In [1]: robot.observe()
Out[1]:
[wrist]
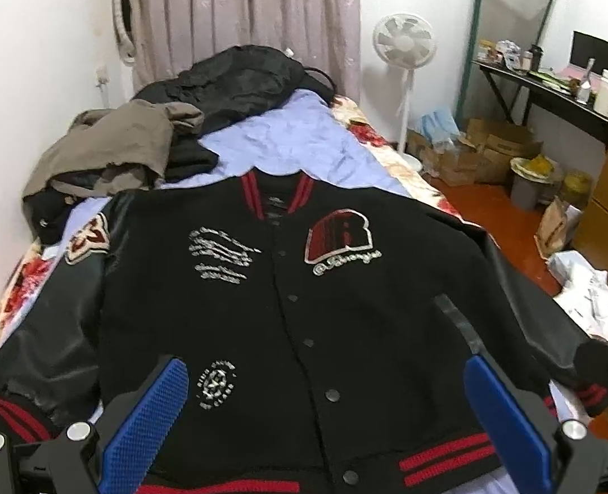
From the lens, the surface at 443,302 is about 44.8 centimeters away.
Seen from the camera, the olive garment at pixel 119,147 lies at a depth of 69.1 centimeters.
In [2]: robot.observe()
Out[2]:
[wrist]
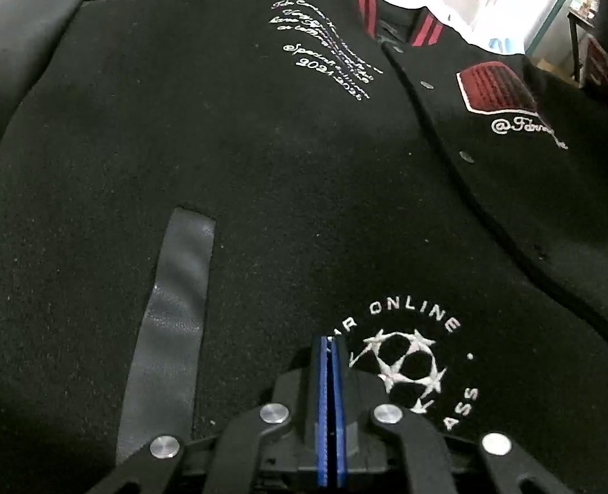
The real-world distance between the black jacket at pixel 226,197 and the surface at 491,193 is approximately 17.5 centimeters.
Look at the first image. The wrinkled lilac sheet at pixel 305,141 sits 100.7 centimeters from the camera.
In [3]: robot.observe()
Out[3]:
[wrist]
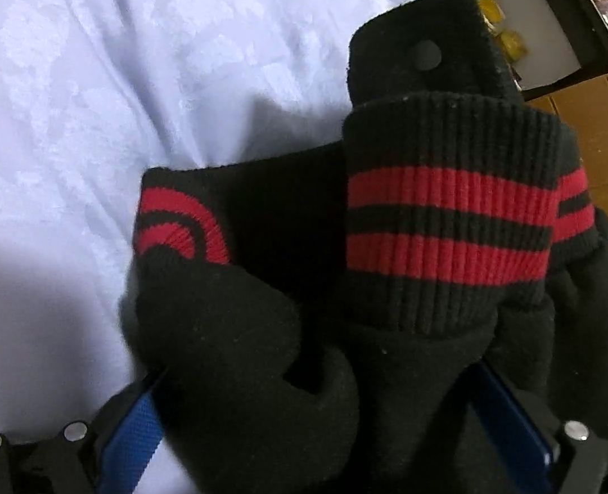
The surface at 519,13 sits 121.7 centimeters from the camera.
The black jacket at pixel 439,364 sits 8.6 centimeters from the camera.
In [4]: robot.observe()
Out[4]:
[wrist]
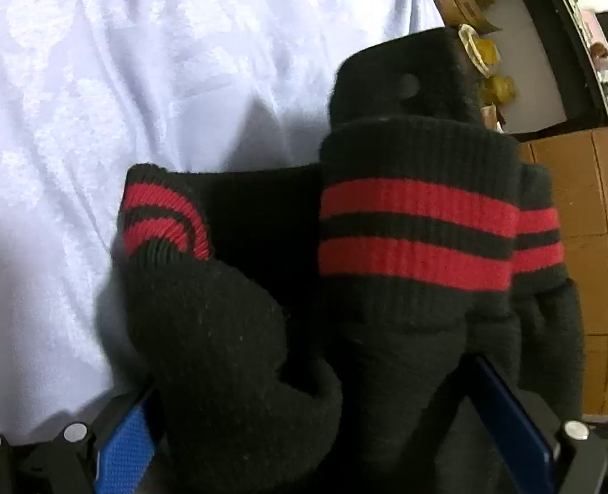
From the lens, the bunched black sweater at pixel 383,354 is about 8.7 centimeters away.
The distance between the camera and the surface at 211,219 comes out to 11.4 centimeters.
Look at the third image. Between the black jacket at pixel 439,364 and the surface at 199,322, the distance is 6.5 centimeters.
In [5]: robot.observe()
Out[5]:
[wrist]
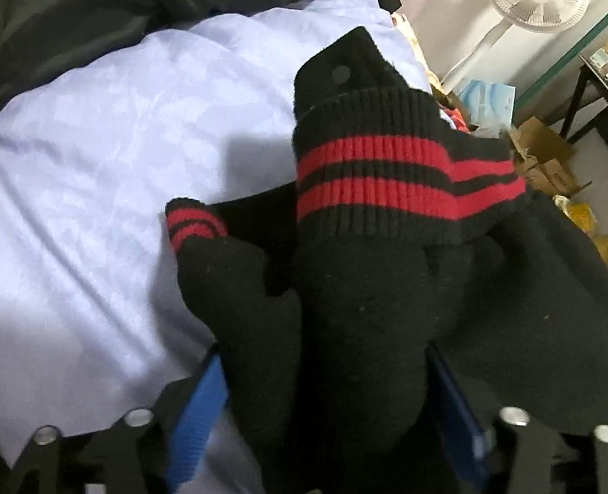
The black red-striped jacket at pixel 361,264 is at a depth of 10.3 centimeters.
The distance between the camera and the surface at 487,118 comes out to 116.8 centimeters.
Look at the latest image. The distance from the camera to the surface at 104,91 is 19.6 centimeters.
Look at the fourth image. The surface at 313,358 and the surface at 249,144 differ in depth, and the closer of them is the surface at 313,358.
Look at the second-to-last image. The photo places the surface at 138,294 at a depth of 8.4 centimeters.
